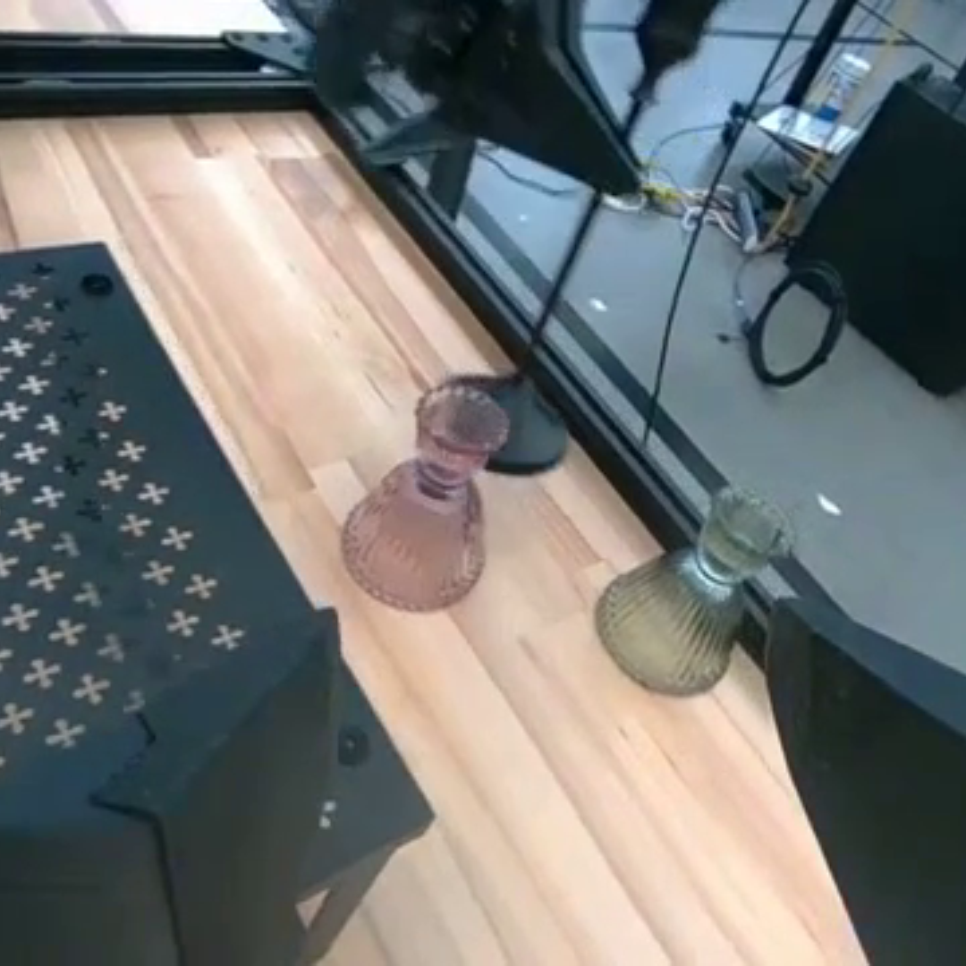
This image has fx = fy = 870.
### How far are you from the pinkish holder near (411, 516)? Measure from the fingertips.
0.284 meters.

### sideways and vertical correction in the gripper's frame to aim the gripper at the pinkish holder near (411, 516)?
0.042 meters to the left, 0.093 meters down.

